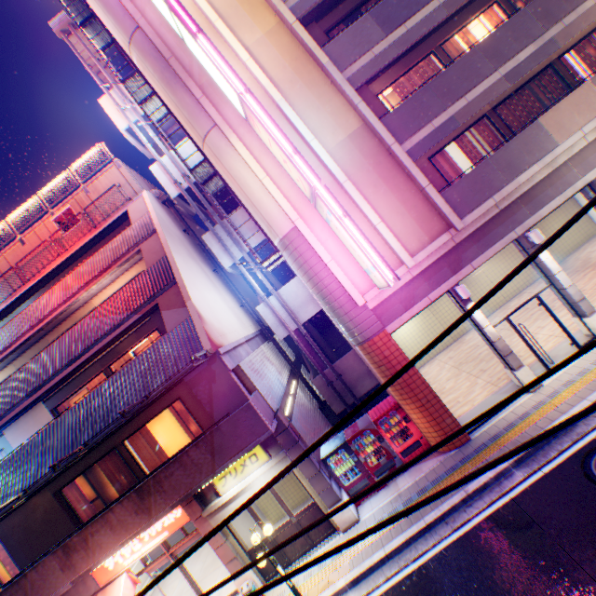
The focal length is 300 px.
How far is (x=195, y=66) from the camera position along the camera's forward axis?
10398 millimetres

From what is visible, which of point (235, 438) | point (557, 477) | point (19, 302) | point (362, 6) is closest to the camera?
point (557, 477)

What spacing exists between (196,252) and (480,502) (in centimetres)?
1537

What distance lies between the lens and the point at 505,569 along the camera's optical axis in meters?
6.19

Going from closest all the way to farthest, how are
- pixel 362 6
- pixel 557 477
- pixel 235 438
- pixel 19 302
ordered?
pixel 557 477 < pixel 235 438 < pixel 362 6 < pixel 19 302

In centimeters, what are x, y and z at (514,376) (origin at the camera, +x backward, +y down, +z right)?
(-993, 262, 721)

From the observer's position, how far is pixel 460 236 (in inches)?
383

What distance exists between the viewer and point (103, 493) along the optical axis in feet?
37.3

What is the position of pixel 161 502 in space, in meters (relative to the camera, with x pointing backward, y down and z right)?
(-9.27, 6.36, -4.24)

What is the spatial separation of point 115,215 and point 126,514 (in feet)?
45.3

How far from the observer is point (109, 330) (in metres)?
11.7

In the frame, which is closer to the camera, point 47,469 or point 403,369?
point 403,369

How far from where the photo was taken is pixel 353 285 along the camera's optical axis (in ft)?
32.7

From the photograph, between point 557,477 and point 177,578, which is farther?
point 177,578

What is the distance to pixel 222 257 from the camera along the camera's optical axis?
1530cm

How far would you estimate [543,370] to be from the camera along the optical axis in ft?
33.4

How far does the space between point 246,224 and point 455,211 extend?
379 inches

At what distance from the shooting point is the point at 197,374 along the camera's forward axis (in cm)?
941

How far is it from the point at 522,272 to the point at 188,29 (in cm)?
1906

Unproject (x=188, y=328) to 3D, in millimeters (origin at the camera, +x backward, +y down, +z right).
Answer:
(-10148, 1031, -3726)

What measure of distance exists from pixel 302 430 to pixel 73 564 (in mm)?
8217

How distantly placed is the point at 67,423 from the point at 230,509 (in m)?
6.35

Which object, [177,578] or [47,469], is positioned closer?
[47,469]
